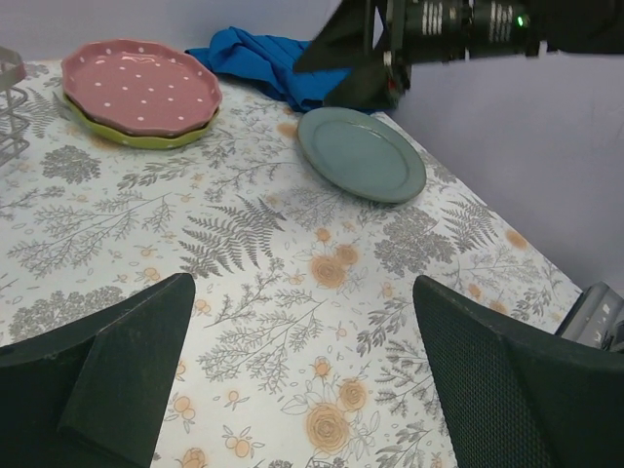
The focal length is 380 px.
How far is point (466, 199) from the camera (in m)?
0.653
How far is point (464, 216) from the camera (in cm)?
61.6
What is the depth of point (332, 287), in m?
0.440
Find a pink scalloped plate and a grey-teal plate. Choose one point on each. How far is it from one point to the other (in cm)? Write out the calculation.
Pink scalloped plate: at (139, 85), depth ≈ 51.1 cm
Grey-teal plate: at (362, 153), depth ≈ 61.5 cm
Offset across the image ≈ 32.2 cm
Depth offset = 61.5 - 51.1 = 10.4 cm
Total distance = √(offset across the image² + depth offset²) = √(32.2² + 10.4²) = 33.8 cm
